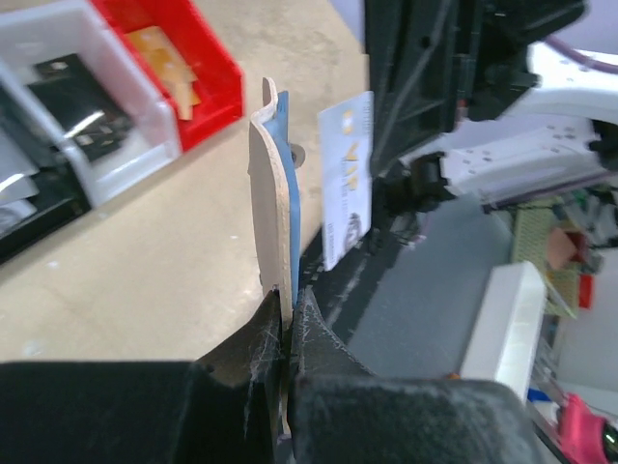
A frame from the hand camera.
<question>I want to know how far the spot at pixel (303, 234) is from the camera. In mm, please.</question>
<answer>approx. 599 millimetres</answer>
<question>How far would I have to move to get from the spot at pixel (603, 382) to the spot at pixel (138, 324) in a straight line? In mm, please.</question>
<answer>approx. 2864 millimetres</answer>
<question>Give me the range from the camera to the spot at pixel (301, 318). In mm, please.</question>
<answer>approx. 113 millimetres</answer>
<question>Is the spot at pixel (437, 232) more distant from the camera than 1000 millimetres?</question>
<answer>no</answer>
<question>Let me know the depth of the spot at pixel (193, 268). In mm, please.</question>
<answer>approx. 480 millimetres</answer>
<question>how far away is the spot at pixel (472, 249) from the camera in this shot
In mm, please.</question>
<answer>approx. 876 millimetres</answer>
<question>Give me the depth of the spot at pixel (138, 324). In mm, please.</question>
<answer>approx. 429 millimetres</answer>
